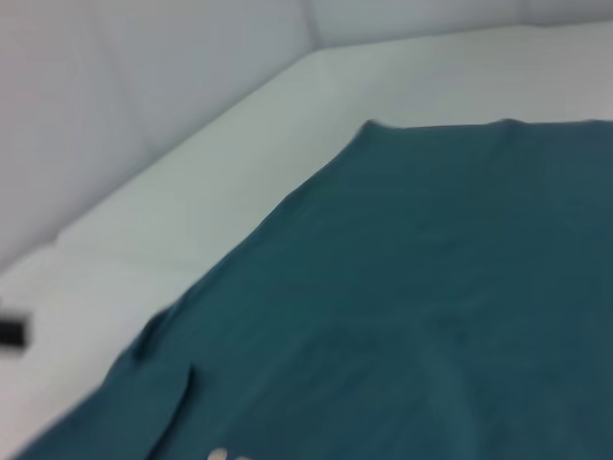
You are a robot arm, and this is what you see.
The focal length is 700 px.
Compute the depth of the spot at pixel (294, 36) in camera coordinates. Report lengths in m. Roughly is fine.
Its depth is about 1.24 m.

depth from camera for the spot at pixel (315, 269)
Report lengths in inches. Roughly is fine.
Roughly 25 in from the viewpoint.

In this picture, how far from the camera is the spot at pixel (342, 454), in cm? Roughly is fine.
Close to 43 cm.

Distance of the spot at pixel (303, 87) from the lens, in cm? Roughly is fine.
111 cm or so.

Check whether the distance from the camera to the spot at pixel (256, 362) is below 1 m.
Yes

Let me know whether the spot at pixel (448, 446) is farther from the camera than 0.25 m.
Yes

